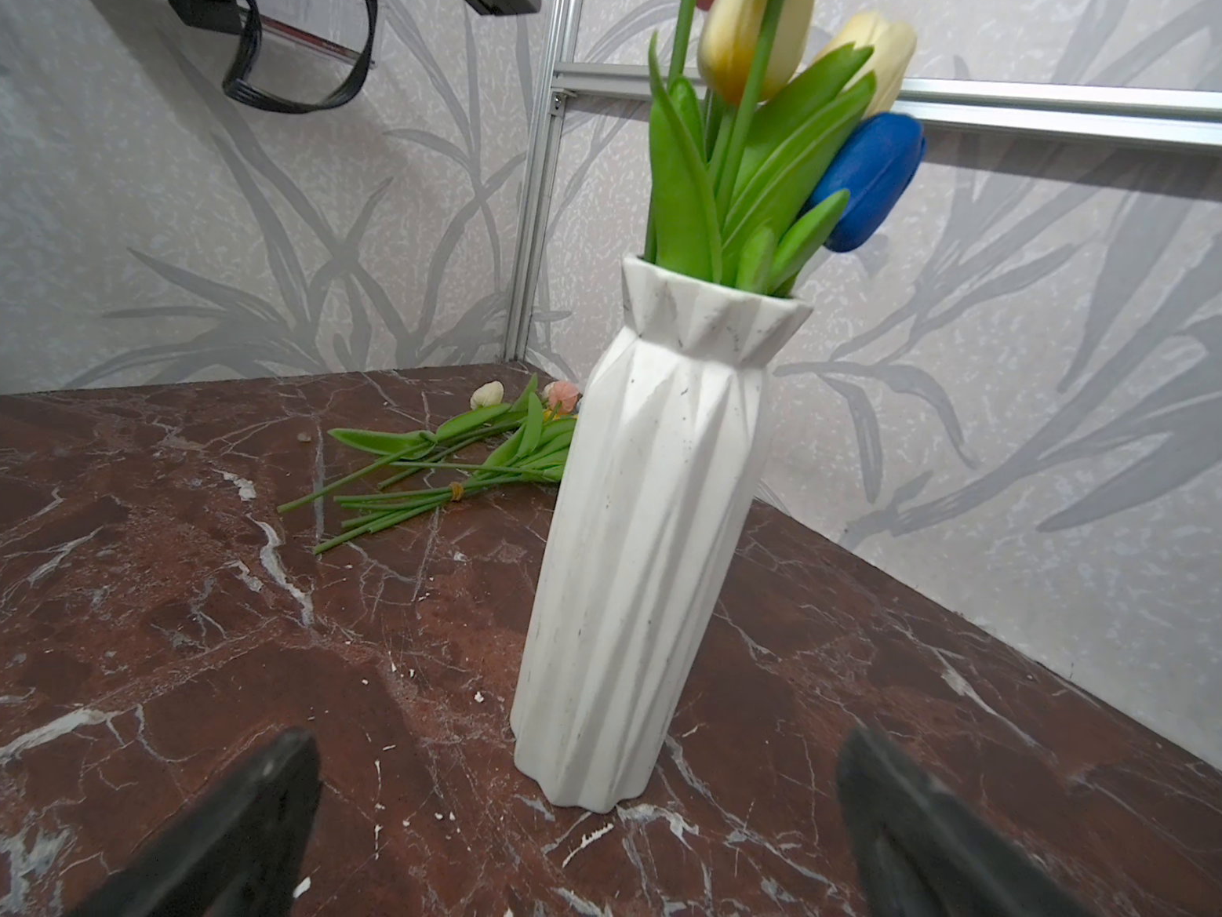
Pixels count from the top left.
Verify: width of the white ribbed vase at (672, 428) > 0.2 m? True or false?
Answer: false
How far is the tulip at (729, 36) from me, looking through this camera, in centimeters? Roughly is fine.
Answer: Roughly 17 cm from the viewpoint.
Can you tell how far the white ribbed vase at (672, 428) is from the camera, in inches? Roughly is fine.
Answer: Estimated at 7 in.
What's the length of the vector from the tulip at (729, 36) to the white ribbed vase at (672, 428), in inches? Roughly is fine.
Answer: Roughly 5 in in a straight line.
